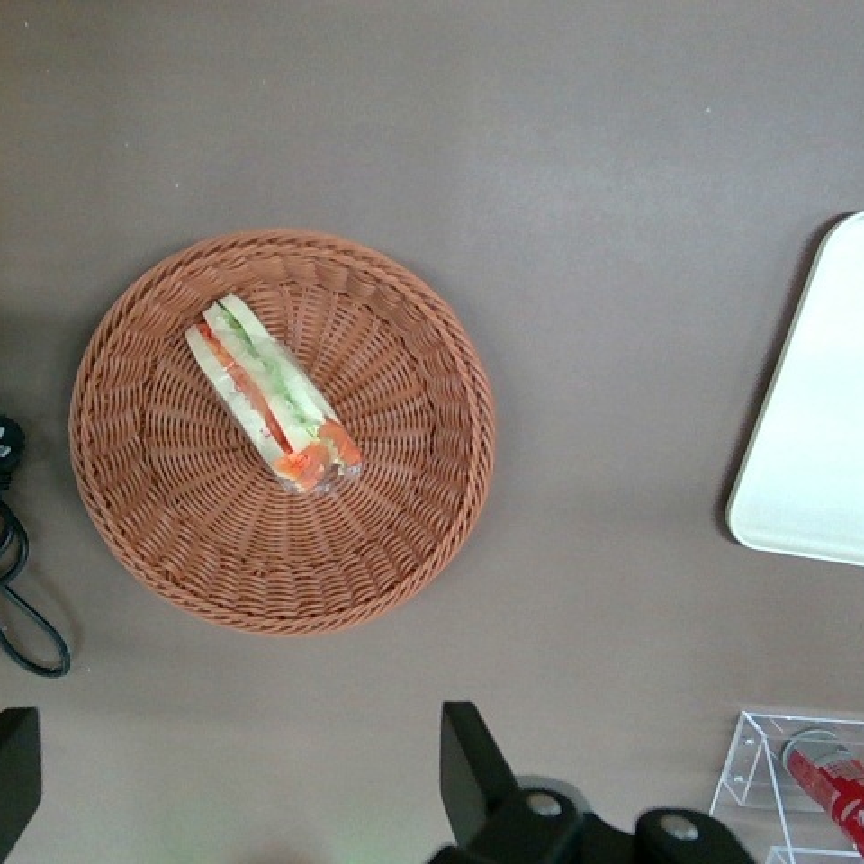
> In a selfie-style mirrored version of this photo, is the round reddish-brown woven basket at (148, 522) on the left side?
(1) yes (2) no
2
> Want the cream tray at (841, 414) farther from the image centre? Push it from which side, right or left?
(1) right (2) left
2
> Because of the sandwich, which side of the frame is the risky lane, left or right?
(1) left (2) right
1
